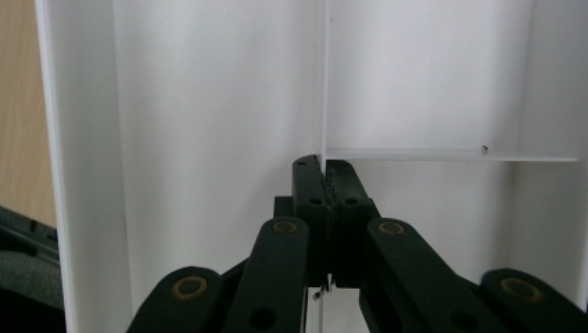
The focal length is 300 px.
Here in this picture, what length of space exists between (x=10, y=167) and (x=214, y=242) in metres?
0.28

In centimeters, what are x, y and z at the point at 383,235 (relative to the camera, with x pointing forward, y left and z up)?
(7.3, -2.2, -1.7)

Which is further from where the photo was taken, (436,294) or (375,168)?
(375,168)

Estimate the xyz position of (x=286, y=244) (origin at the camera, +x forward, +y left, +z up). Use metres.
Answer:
(0.069, 0.002, -0.018)

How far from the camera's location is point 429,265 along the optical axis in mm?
62

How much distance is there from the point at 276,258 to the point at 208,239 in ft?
0.46

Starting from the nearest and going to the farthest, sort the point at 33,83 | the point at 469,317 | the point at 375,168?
the point at 469,317
the point at 375,168
the point at 33,83

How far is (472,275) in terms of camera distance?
0.627ft

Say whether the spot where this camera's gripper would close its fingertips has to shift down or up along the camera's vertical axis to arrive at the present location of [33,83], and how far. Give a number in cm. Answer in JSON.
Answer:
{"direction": "up", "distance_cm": 8.9}

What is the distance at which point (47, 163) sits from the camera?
0.31m

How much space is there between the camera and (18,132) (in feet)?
1.01

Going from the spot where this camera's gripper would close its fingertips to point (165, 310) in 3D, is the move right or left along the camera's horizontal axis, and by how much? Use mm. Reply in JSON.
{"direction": "left", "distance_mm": 31}

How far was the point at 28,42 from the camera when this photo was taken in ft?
0.93

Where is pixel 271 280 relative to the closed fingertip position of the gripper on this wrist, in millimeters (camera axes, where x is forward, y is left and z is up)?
(-56, 14, -14)

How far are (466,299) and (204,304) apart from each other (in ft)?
0.15

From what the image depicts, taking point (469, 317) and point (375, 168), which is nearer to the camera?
point (469, 317)

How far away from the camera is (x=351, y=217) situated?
0.09 metres

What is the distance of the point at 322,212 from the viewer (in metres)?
0.08

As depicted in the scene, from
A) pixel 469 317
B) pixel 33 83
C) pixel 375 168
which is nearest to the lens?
pixel 469 317

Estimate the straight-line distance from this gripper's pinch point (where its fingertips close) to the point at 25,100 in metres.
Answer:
0.34

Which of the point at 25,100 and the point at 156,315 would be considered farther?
the point at 25,100

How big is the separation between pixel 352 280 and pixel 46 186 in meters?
0.37

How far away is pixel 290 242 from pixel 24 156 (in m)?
0.37

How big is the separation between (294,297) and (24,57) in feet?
1.22

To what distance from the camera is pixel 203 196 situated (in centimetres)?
19.0

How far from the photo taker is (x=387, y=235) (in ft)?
0.24

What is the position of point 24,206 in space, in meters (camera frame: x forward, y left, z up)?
(0.329, 0.297, -0.043)
